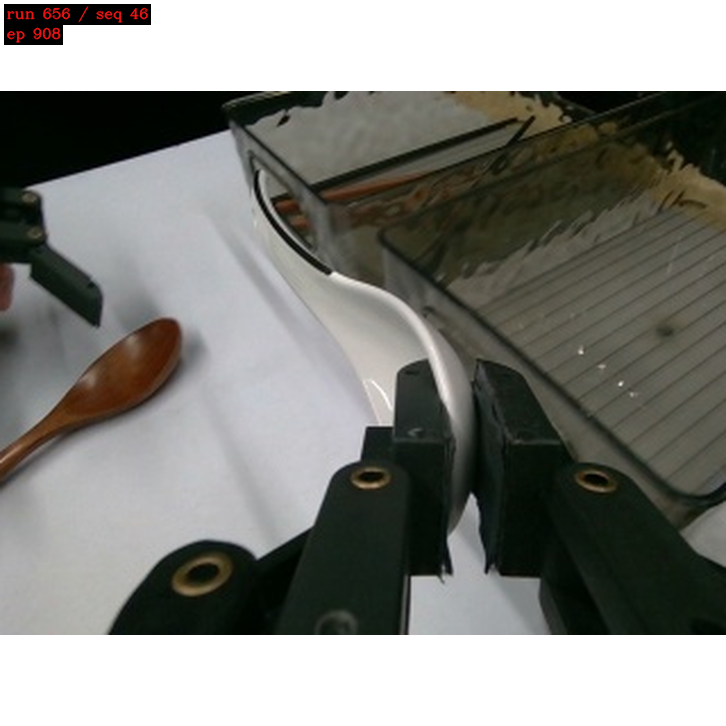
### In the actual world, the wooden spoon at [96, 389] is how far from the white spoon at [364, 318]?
19.1 cm

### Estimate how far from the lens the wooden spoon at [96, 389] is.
25.1 cm

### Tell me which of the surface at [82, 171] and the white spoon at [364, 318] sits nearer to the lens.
the white spoon at [364, 318]

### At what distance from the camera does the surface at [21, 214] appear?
25.5 cm

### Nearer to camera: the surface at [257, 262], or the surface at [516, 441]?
the surface at [516, 441]

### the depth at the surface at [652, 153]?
28.5 cm

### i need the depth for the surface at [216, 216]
37.5 cm

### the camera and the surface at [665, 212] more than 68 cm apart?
no

